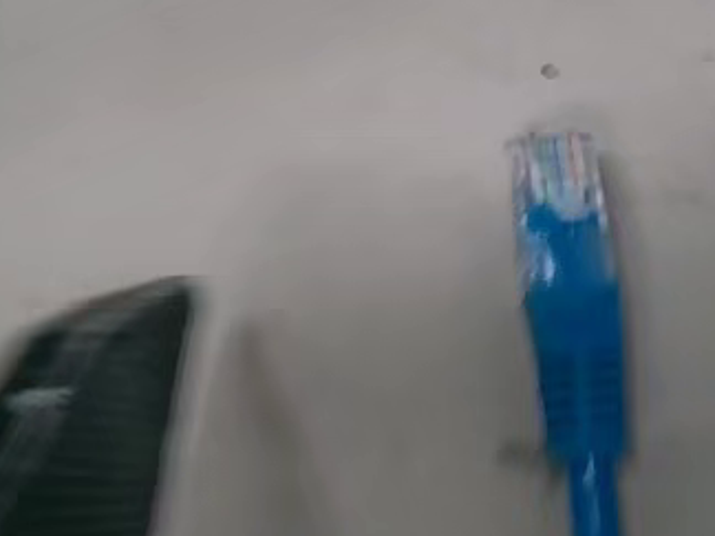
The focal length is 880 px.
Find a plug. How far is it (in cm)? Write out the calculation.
Pixel: (563, 175)
Opposite edges: (546, 133), (595, 456)
Size in pixels = √((595 - 546)² + (456 - 133)²) = 327 px
Physical size ≈ 4.2 cm
Depth = focal length × physical size / size in pixels = 880 × 4.2 / 327 = 11.3 cm
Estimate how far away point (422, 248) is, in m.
0.121
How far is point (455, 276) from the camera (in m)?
0.119
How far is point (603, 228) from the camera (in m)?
0.110
